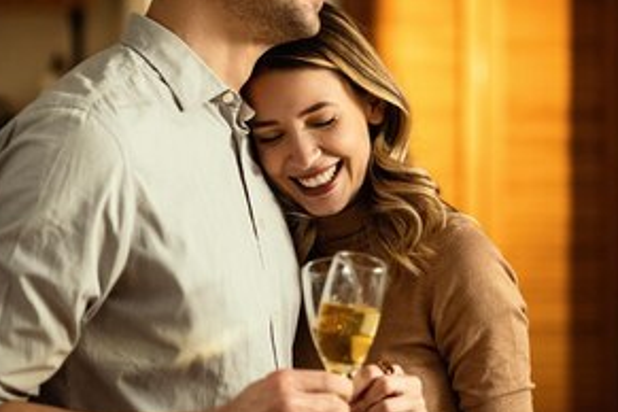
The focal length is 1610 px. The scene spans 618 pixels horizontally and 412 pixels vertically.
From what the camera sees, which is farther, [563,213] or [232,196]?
[563,213]

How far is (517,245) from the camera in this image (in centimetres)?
574

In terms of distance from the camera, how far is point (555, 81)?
18.9 ft

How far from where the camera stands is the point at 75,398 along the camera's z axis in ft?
5.84

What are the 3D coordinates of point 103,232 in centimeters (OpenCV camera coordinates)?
(-21, 3, 168)

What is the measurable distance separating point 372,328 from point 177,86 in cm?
37

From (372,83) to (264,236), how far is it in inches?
12.5

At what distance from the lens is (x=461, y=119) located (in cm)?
566

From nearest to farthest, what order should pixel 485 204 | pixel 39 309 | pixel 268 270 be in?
pixel 39 309 < pixel 268 270 < pixel 485 204

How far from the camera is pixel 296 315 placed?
206 cm

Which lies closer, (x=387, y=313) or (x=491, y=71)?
(x=387, y=313)

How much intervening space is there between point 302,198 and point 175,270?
39 centimetres

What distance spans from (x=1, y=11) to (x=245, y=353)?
15.8ft

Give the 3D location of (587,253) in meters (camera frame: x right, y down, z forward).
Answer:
(1.01, 0.17, 5.82)

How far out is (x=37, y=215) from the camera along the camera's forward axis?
1636 mm

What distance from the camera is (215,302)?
69.9 inches

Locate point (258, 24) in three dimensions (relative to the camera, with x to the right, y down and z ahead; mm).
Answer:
(-62, -222, 1970)

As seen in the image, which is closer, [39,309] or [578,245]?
[39,309]

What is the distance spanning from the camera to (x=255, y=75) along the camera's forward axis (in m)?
2.13

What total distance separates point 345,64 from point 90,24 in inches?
174

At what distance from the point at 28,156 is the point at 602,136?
4.34 metres

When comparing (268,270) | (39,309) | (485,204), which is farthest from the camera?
(485,204)

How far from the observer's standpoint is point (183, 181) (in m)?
1.81
